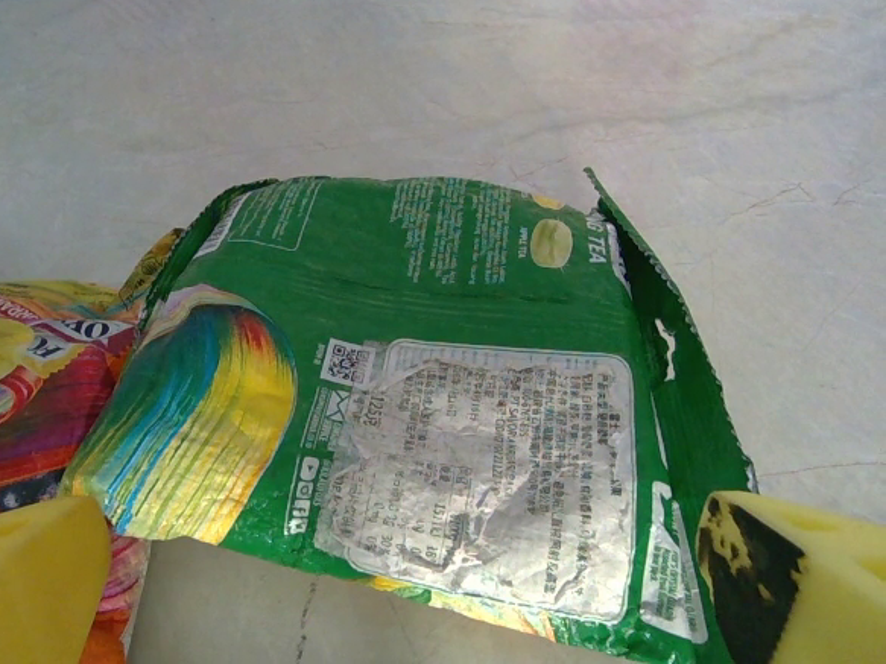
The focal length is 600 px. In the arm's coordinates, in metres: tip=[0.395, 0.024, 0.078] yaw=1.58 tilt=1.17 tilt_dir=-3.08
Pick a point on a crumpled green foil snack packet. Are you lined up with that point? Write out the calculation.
Crumpled green foil snack packet: at (415, 406)
Where the gripper would land, going straight down: (421, 585)
Offset right in the picture ≈ 0.000 m
Offset up in the picture ≈ 0.037 m
Picture right, in the arm's axes = (cos(yaw), sin(yaw)) = (cos(1.58), sin(1.58)) = (-0.009, 1.000)
Picture up, in the arm's axes = (-sin(yaw), cos(yaw)) = (-1.000, -0.009)
Move = offset right × picture right + offset up × picture up = 0.000 × (-0.009, 1.000) + 0.037 × (-1.000, -0.009) = (-0.037, 0.000) m
New position = tip + move = (0.395, 0.024) + (-0.037, 0.000) = (0.358, 0.024) m
Length of the move = √((-0.037)² + 0.000²) = 0.037 m
Lined up (within 0.02 m)? 0.037 ≥ 0.02, so no
